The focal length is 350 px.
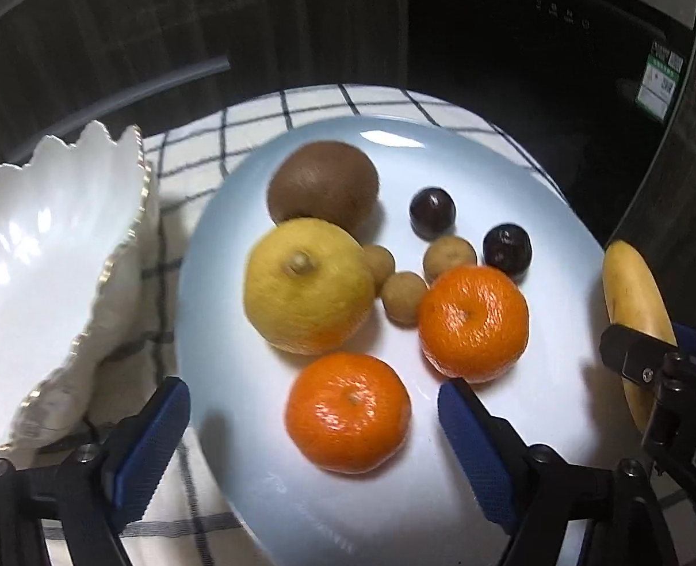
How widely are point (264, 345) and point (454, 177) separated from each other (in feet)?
0.545

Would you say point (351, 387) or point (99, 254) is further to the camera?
point (99, 254)

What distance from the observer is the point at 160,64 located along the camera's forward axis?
55.4 centimetres

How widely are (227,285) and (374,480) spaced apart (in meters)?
0.121

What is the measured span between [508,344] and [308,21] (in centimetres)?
76.5

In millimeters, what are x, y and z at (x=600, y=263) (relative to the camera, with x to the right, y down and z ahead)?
(146, -11, 165)

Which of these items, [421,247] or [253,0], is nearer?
[421,247]

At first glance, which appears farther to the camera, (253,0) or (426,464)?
(253,0)

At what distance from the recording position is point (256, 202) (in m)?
0.215

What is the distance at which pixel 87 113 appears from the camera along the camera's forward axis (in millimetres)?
548

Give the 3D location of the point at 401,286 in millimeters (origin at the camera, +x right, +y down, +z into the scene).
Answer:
(24, 2, 161)

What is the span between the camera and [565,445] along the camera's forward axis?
0.129 meters

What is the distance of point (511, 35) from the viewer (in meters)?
0.411

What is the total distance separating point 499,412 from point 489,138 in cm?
23.4

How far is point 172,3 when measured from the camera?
0.461m

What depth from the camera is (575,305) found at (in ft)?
0.544

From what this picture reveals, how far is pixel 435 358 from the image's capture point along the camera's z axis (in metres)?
0.139
